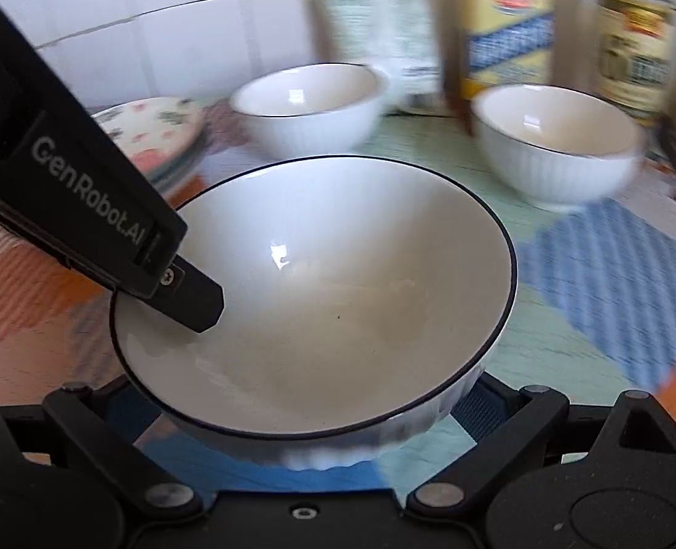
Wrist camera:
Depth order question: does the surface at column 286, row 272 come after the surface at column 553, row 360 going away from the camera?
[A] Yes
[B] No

B

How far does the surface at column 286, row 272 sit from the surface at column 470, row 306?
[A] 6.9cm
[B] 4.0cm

A

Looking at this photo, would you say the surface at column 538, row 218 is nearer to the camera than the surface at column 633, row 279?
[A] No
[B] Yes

A

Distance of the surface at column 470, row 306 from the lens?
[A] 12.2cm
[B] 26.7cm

A

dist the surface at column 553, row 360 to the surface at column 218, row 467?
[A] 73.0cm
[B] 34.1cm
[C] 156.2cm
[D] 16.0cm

D

